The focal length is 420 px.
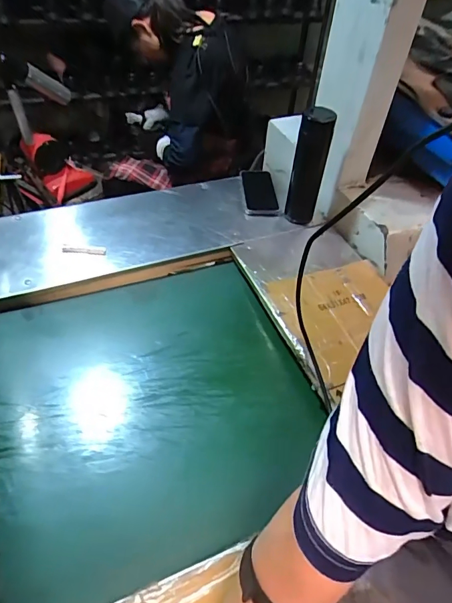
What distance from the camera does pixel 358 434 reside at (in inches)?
9.41

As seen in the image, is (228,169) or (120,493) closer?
(120,493)

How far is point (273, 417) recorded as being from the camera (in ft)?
2.13

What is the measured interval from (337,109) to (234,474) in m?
0.67

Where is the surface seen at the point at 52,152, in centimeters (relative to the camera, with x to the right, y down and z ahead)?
(-71.3, -61.3, 176.6)

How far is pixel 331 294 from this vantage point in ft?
2.62

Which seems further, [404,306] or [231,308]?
[231,308]

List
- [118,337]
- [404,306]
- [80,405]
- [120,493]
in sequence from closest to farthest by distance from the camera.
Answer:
[404,306] → [120,493] → [80,405] → [118,337]

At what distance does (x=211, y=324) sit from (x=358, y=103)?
1.609ft

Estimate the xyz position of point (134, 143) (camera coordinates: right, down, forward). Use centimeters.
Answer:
(-51.4, -89.0, 241.1)

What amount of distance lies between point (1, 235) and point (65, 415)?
0.44 metres

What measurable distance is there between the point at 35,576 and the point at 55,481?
10.8cm

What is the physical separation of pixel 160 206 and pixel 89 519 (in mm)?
649

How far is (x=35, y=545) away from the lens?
53.5cm

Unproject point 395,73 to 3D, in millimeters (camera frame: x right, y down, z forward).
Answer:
(300, -401, 745)

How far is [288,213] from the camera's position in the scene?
3.074 ft

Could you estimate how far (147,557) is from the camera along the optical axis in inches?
21.34

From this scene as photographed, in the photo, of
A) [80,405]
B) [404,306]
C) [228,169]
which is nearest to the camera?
[404,306]

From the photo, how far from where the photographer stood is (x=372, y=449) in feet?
0.76

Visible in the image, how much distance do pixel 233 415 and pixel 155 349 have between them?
0.597 ft

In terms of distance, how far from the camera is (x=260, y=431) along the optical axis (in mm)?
638

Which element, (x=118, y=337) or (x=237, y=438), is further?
(x=118, y=337)

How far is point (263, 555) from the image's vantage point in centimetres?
31.6
